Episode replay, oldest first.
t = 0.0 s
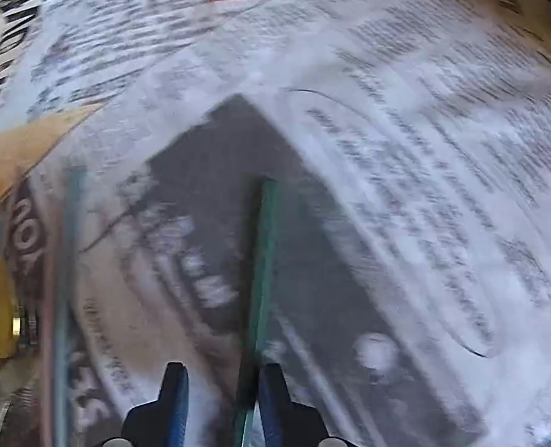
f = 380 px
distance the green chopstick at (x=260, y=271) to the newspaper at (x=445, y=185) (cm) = 8.0
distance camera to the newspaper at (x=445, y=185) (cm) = 13.9
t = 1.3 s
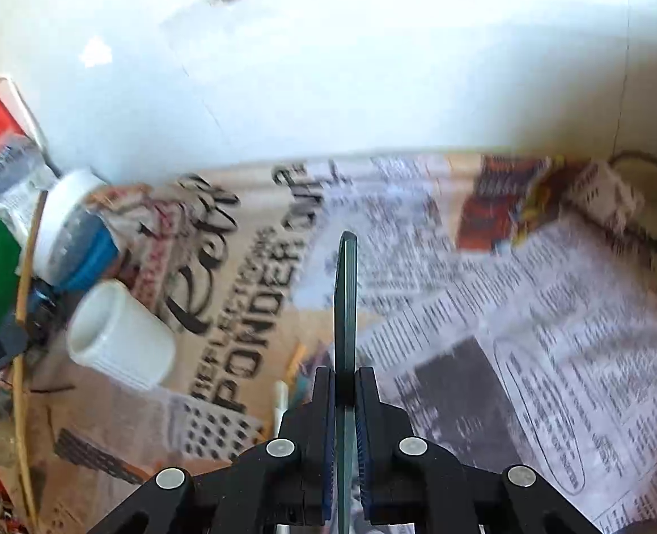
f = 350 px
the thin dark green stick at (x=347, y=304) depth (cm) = 12.6
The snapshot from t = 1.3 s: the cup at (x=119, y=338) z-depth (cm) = 27.1
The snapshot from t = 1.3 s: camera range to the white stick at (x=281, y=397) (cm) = 26.7
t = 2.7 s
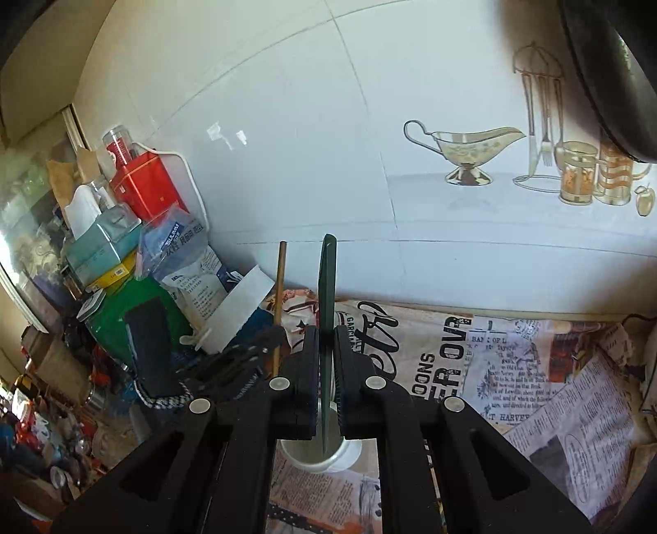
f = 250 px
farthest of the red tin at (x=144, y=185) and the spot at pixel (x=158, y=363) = red tin at (x=144, y=185)
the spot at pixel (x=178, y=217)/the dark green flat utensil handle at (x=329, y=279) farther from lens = spot at pixel (x=178, y=217)
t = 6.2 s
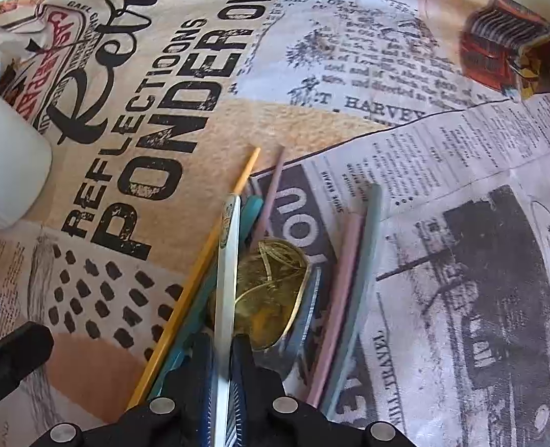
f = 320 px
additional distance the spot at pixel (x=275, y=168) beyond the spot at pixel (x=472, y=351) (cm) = 4.6
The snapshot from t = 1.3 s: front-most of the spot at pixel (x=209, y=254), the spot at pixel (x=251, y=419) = spot at pixel (x=251, y=419)
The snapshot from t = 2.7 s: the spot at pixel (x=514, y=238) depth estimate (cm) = 24.5
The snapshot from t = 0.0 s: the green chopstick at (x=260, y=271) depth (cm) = 13.3
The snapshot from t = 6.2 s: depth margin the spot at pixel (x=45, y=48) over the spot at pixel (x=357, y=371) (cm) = 16.5
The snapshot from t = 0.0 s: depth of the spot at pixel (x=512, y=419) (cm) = 10.3
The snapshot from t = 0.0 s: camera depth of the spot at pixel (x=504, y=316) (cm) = 11.8
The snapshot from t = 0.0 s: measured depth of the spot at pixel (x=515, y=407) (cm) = 10.5
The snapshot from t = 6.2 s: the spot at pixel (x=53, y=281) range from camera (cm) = 14.7
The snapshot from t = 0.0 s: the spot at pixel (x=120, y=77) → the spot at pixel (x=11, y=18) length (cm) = 19.6
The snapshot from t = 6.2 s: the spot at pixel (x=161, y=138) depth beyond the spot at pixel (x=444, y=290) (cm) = 5.3
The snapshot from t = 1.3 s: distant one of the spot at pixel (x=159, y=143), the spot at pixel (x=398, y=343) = spot at pixel (x=159, y=143)
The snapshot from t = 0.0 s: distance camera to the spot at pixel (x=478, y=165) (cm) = 14.0
